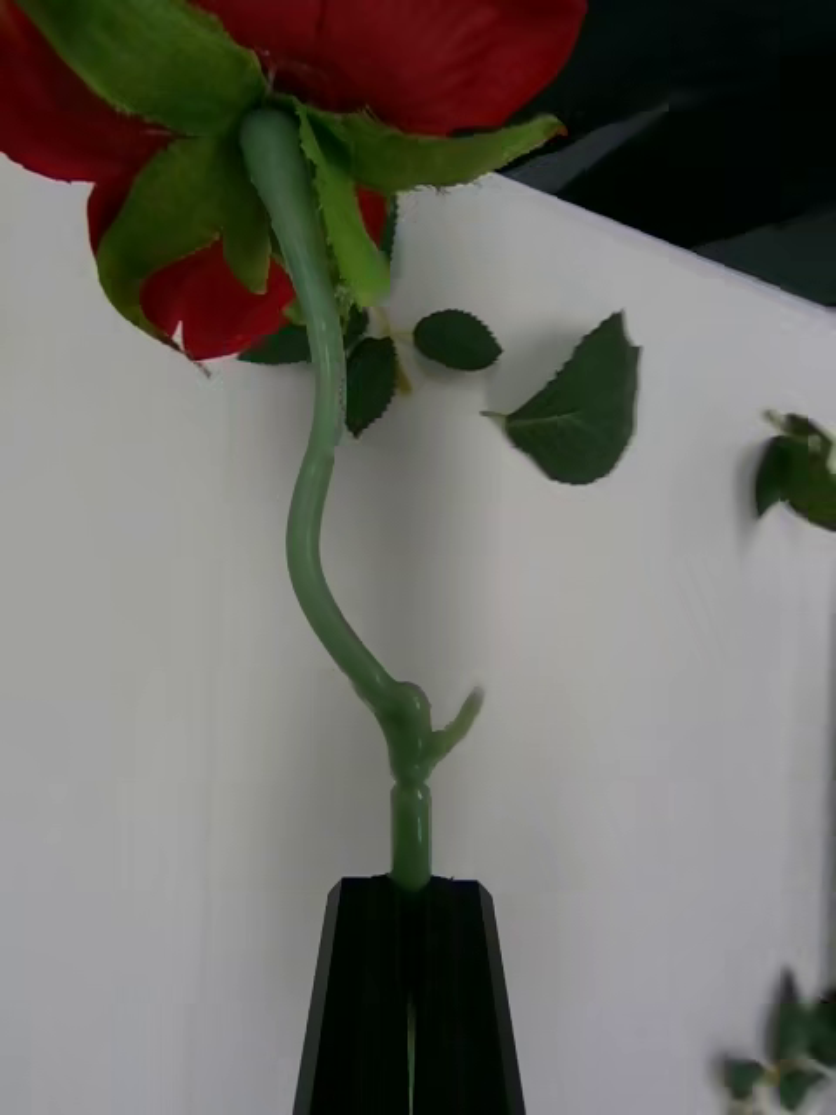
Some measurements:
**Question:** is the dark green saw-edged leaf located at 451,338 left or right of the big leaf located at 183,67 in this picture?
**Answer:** Right

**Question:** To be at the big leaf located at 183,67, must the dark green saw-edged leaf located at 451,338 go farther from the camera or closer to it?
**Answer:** Closer

